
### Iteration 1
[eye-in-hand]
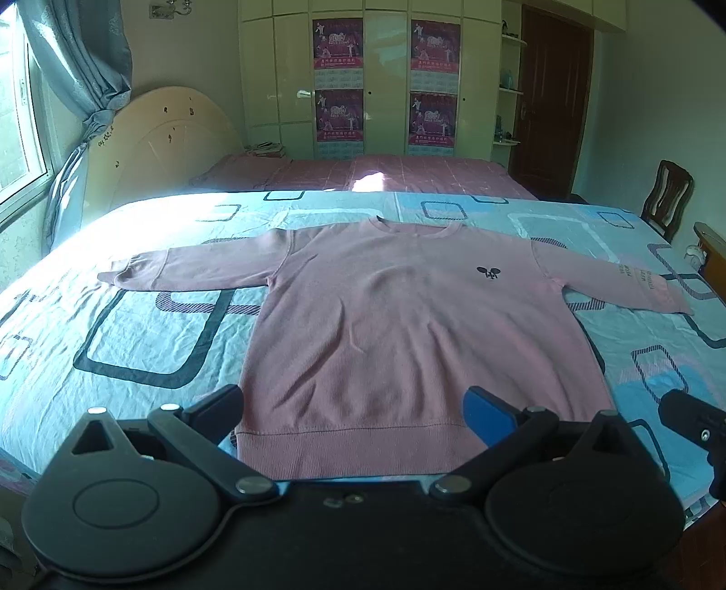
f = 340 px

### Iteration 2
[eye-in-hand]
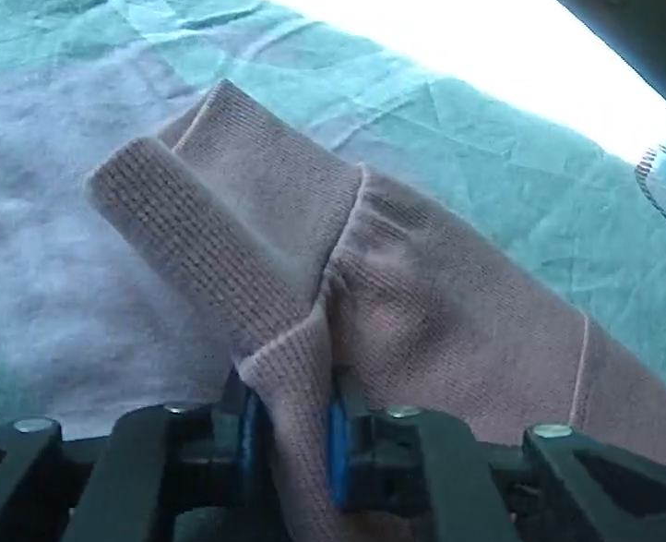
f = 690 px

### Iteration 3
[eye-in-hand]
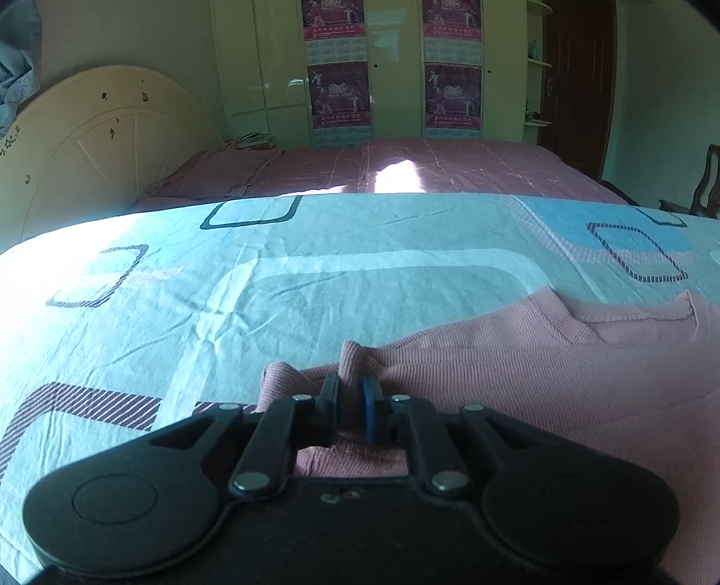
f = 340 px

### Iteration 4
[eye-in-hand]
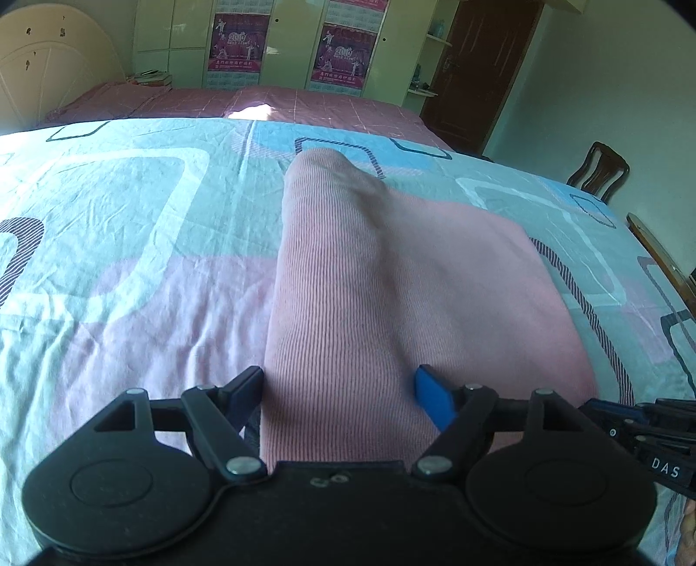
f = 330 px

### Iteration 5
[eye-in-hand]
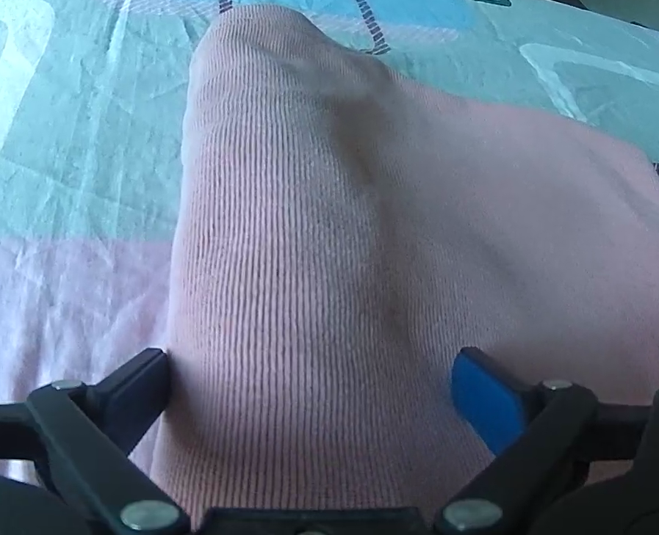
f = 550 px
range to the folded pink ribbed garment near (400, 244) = 18 cm
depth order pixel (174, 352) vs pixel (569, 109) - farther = pixel (569, 109)
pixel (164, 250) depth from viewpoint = 19 cm
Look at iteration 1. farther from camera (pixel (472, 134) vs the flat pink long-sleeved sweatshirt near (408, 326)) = pixel (472, 134)
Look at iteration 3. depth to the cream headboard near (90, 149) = 80 cm
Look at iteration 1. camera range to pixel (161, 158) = 137 cm
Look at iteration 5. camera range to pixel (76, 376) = 15 cm
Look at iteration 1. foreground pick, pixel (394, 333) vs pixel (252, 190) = pixel (394, 333)
